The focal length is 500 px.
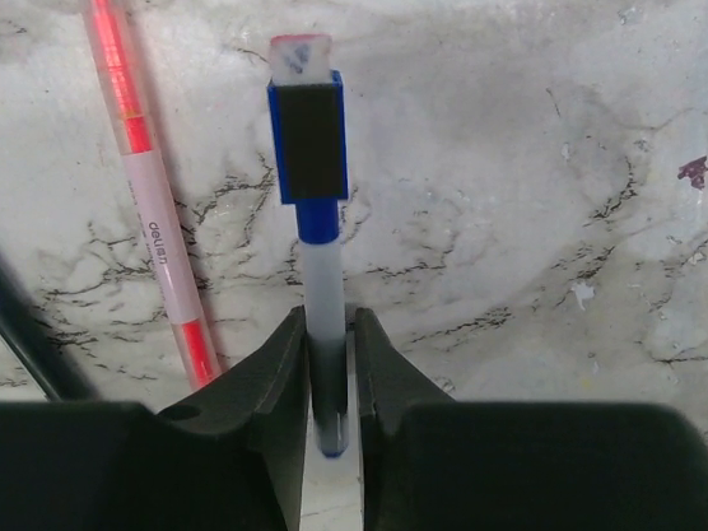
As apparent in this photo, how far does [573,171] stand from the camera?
0.139m

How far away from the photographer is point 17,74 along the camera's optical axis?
0.127m

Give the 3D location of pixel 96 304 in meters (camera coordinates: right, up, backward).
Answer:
(-0.077, -0.012, -0.150)

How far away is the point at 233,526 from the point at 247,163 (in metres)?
0.097

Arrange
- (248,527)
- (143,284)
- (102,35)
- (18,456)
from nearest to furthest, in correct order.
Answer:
(18,456), (248,527), (102,35), (143,284)

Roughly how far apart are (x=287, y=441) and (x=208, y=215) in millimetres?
74

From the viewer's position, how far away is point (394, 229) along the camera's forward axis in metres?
0.144

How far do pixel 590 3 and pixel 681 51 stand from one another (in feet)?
0.094

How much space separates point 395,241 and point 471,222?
0.074ft

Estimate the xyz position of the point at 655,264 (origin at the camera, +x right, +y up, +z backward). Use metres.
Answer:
(0.091, 0.000, -0.150)

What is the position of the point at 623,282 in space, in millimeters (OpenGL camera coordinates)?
(82, -5, -151)

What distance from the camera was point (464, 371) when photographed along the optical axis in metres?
0.161

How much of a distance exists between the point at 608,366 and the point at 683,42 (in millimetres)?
97

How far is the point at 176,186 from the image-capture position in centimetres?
13.9

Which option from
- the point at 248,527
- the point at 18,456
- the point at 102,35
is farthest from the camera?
the point at 102,35

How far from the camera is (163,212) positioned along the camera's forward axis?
0.436 feet

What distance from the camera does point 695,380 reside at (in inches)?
6.47

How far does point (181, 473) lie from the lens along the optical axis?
47 mm

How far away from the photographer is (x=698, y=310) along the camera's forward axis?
15.5 cm

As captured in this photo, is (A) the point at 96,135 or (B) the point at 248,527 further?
(A) the point at 96,135

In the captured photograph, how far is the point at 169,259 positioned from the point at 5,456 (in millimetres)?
108

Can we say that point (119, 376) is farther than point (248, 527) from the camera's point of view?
Yes

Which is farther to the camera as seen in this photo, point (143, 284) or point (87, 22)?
point (143, 284)
